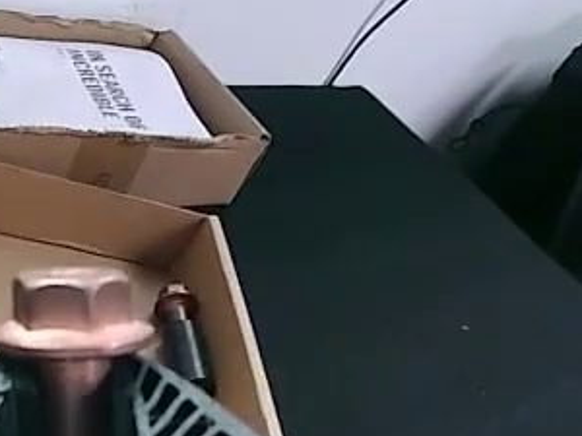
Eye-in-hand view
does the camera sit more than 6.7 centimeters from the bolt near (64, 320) Yep.
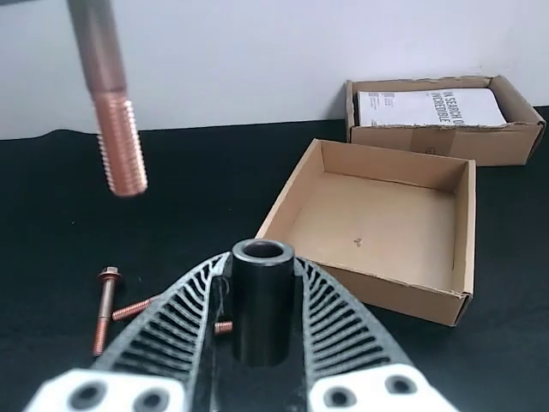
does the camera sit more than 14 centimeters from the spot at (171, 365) Nope.
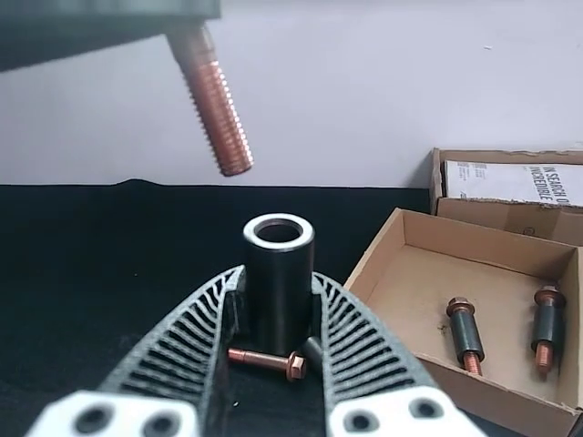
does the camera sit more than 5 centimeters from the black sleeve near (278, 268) Yep.
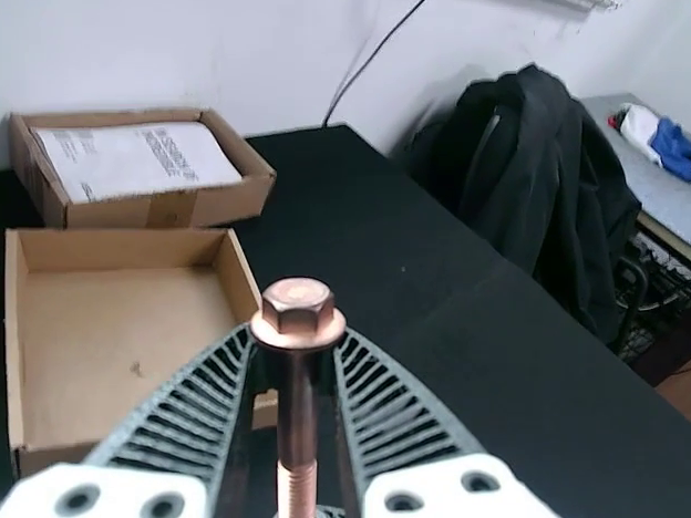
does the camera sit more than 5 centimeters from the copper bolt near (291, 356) Yep.
